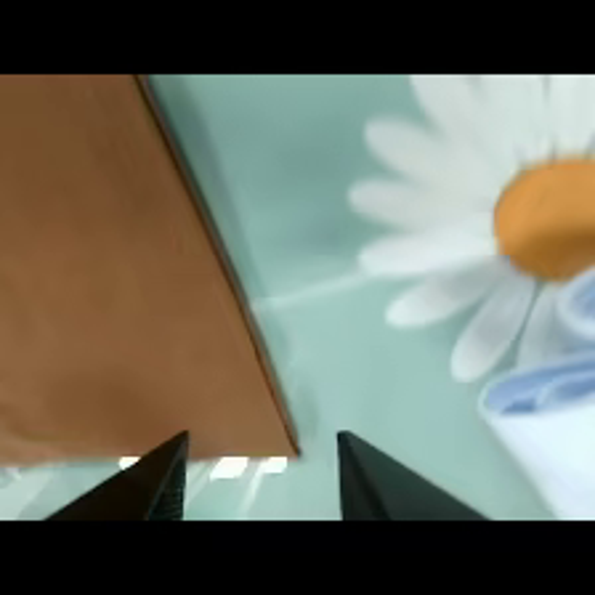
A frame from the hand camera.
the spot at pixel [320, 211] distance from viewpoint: 20.6 cm
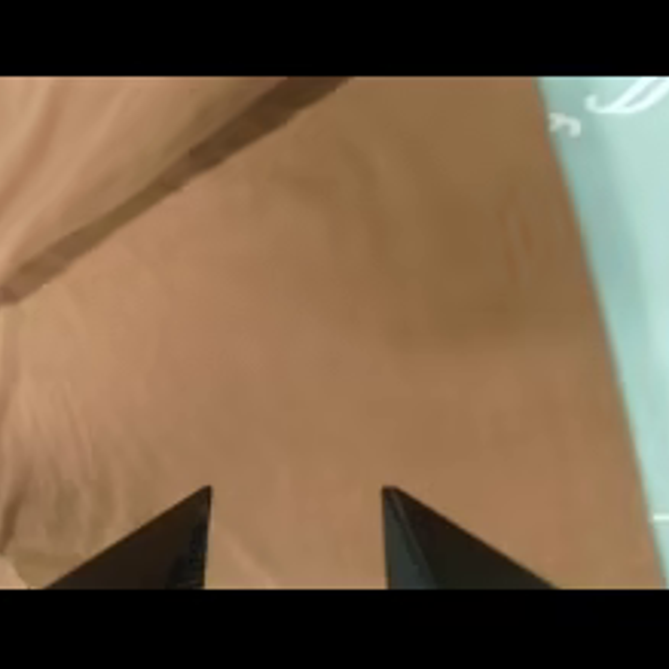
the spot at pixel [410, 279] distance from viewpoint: 24.9 cm
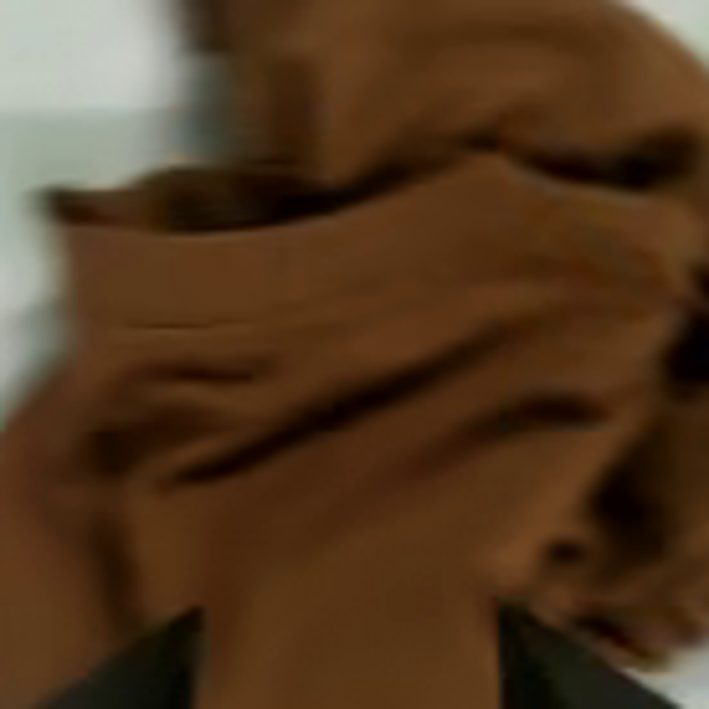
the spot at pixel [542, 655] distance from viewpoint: 17.1 cm
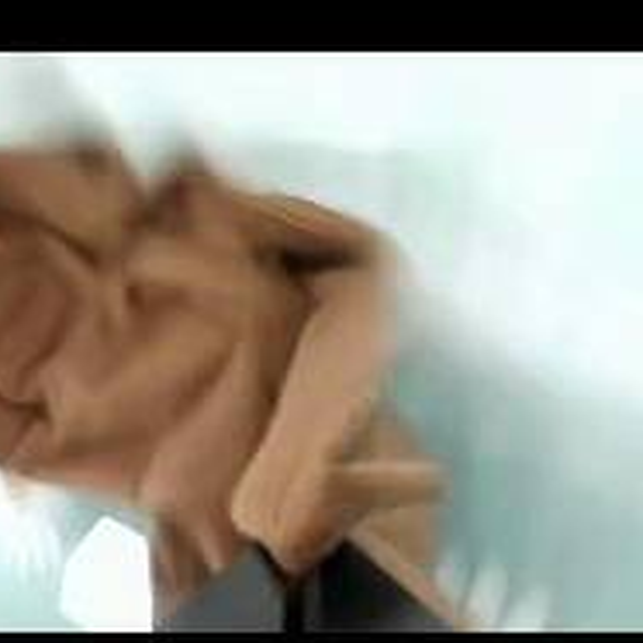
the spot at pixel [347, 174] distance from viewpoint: 34.8 cm
